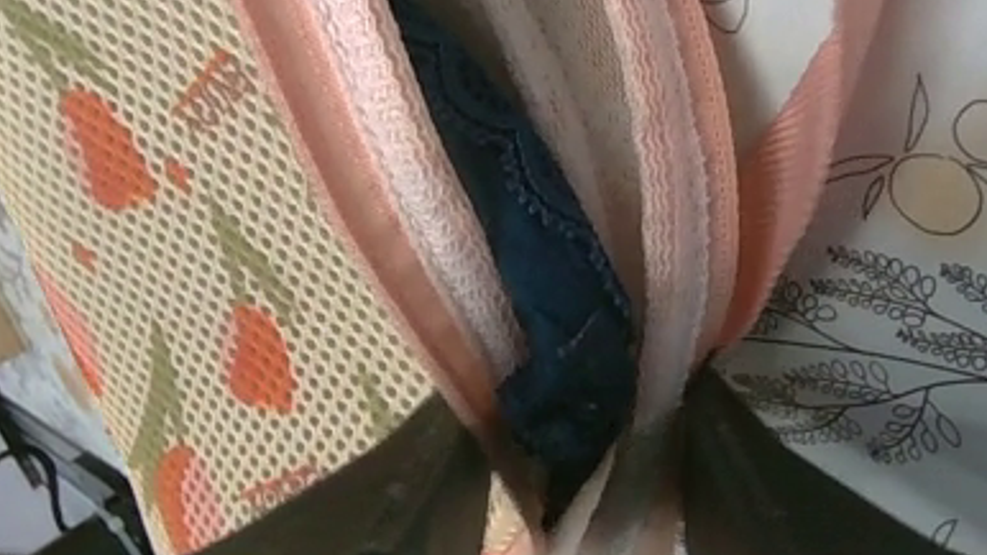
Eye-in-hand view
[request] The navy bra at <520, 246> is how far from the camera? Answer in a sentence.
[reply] It's 13 centimeters away.
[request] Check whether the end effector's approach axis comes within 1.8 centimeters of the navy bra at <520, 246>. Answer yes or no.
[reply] no
